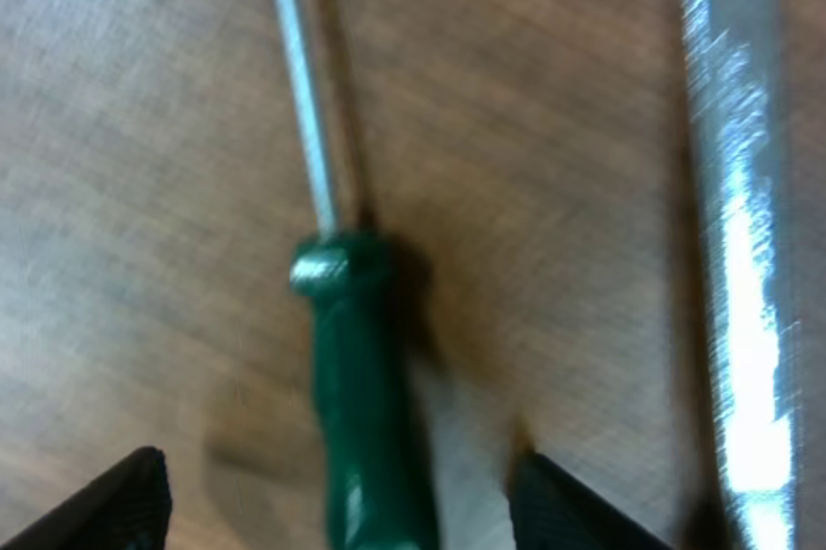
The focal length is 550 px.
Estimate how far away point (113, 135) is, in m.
0.091
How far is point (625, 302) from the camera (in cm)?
8.8
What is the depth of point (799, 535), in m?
0.095
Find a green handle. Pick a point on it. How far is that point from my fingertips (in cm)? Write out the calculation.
Where the fingertips would meet: at (337, 476), depth: about 9.5 cm
Green handle: at (384, 528), depth: about 8.8 cm
Forward = object depth - fingertip depth = 8.8 - 9.5 = -0.7 cm
Right of the fingertips: about 0.7 cm
Down from the fingertips: about 0.6 cm
Distance = sqrt(forward^2 + right^2 + down^2) = sqrt((-0.7)^2 + 0.7^2 + 0.6^2) = 1.2 cm
